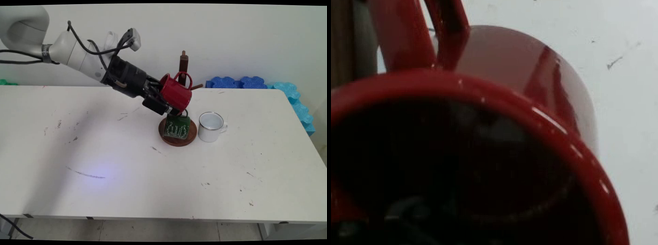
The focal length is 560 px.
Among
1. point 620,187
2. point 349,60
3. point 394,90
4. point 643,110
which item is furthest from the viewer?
point 643,110

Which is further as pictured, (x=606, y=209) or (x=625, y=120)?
(x=625, y=120)

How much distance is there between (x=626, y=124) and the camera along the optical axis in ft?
1.590

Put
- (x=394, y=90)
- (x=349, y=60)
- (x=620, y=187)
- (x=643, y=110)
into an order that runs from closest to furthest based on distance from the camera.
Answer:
(x=394, y=90) → (x=349, y=60) → (x=620, y=187) → (x=643, y=110)

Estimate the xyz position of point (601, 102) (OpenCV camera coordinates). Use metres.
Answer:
(0.093, -0.017, 0.491)

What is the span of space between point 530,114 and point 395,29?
1.75 inches

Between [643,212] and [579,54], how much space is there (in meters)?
0.156

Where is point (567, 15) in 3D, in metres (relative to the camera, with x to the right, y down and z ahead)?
(0.070, -0.103, 0.539)

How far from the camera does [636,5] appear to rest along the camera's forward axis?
1.852 ft

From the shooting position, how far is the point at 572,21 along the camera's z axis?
0.536 meters

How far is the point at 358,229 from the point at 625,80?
0.413 meters

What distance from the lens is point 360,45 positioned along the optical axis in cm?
17.4

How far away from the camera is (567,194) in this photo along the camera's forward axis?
221mm

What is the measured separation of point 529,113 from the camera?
0.448 ft

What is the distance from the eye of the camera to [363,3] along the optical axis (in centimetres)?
16.4

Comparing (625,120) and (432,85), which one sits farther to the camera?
(625,120)

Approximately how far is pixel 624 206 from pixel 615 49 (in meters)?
0.159

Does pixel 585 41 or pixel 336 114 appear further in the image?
pixel 585 41

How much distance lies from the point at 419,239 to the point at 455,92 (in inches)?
1.38

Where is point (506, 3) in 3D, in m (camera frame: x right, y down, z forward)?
(0.012, -0.114, 0.533)

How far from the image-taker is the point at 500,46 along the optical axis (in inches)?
7.26

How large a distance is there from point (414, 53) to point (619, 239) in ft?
0.235

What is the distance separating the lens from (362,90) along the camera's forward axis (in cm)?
13.6
